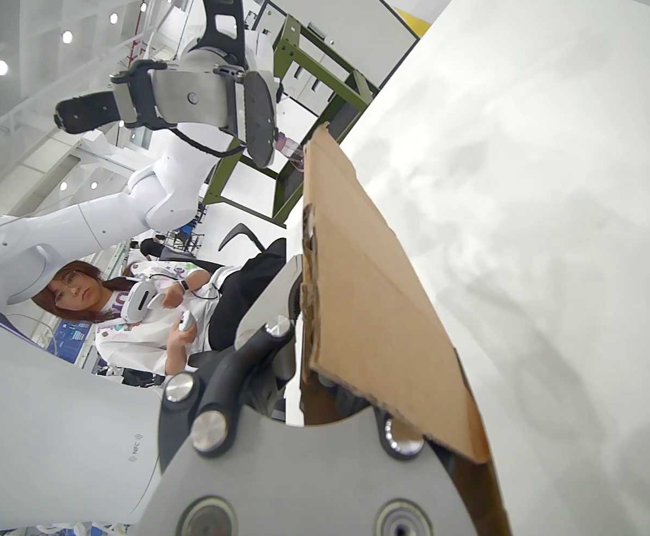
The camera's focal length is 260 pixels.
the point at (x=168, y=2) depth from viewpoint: 4201 millimeters
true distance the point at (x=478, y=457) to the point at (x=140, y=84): 272 millimeters
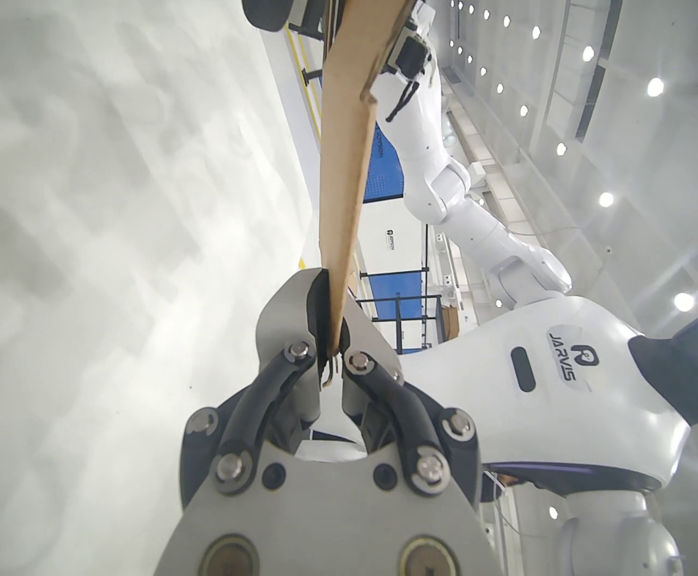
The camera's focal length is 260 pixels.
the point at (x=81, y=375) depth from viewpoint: 176 millimeters
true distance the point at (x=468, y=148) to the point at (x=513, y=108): 1028 millimeters
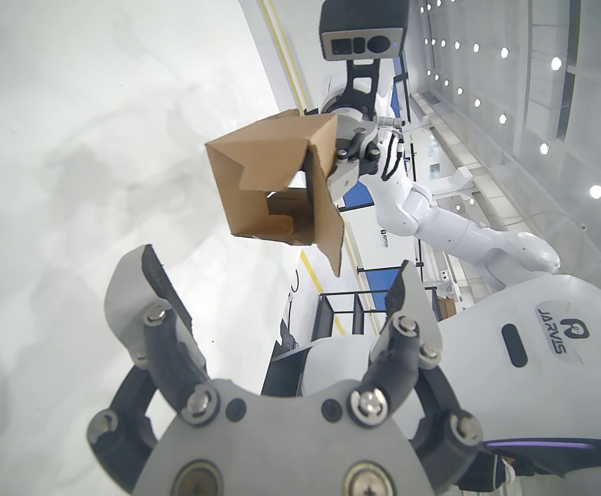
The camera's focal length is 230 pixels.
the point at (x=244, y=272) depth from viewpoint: 398 millimeters
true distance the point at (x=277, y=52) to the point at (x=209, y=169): 2804 millimeters
